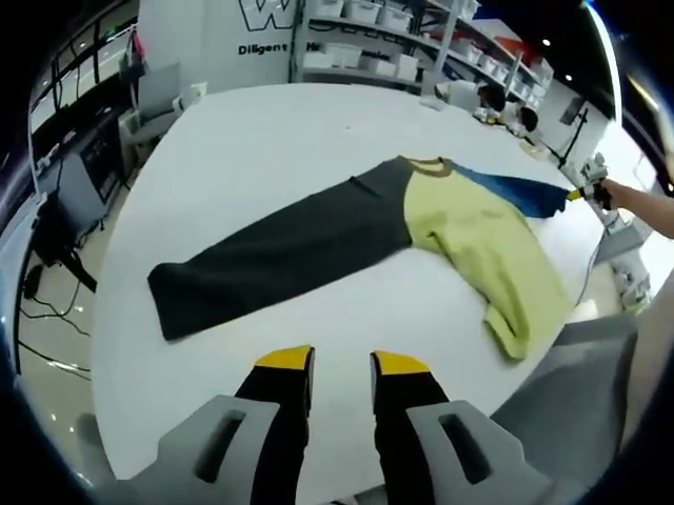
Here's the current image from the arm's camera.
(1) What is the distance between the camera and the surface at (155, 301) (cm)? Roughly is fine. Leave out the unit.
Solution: 17
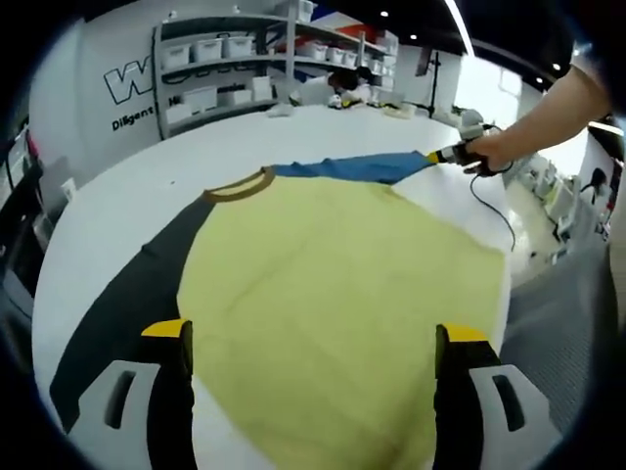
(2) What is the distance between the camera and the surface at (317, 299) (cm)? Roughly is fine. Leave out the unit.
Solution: 19
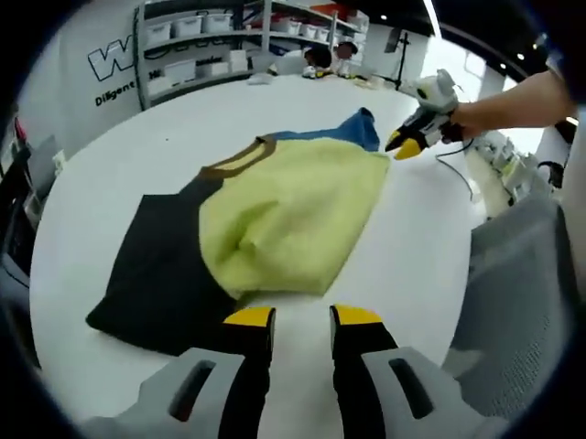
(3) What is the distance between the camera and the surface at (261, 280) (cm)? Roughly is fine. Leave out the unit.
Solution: 14
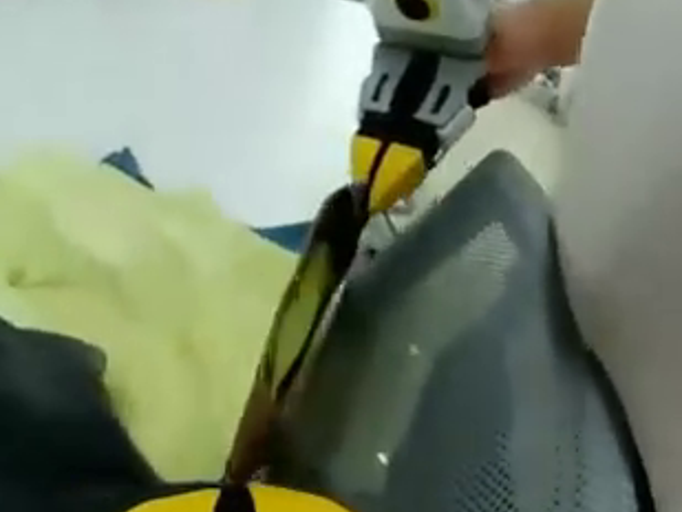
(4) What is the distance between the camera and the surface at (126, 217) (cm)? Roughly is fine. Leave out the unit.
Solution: 34
